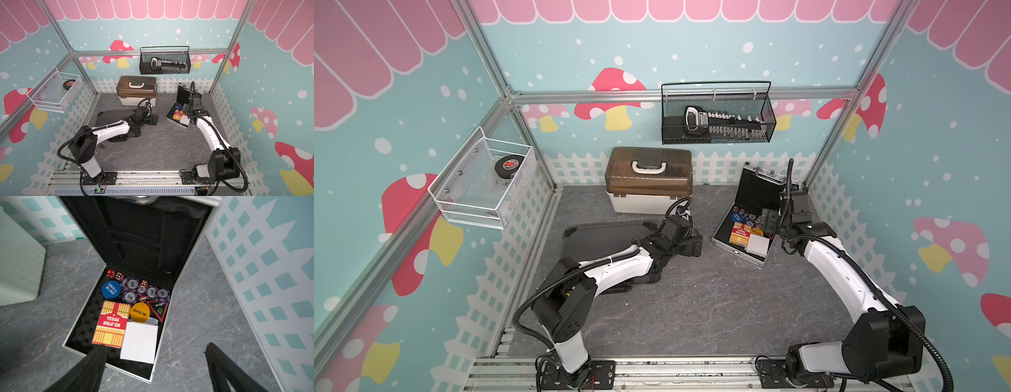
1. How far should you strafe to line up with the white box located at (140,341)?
left: 3.2 centimetres
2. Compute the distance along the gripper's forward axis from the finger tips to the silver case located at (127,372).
7.2 centimetres
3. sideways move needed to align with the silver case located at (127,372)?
left: 5.8 centimetres
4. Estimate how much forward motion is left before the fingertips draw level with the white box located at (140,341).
10.7 centimetres
